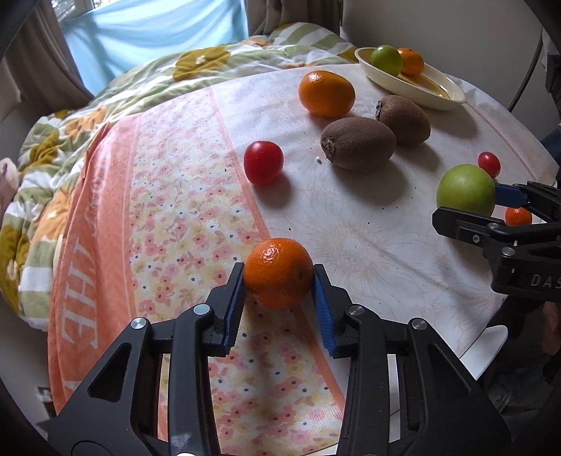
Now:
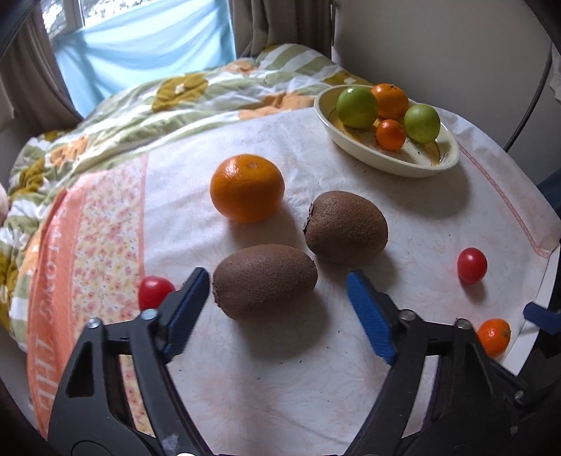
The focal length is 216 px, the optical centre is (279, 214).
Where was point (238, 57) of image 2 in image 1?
[251, 35]
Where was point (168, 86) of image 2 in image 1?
[187, 58]
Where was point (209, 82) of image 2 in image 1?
[231, 53]
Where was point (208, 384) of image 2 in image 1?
[323, 236]
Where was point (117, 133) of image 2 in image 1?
[138, 100]
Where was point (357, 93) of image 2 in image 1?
[387, 49]
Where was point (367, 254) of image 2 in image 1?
[421, 135]
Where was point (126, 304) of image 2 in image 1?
[216, 182]
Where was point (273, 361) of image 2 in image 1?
[377, 207]
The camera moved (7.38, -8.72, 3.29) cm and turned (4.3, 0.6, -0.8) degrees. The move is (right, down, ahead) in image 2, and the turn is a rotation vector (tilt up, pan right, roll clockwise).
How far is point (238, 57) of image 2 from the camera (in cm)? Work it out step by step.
Same point in image 1: (251, 35)
Lens distortion: too large to triangulate
Depth by eye ≈ 100.9 cm
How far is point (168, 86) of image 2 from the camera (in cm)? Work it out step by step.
Same point in image 1: (187, 58)
Lens distortion: too large to triangulate
Depth by eye ≈ 70.3 cm
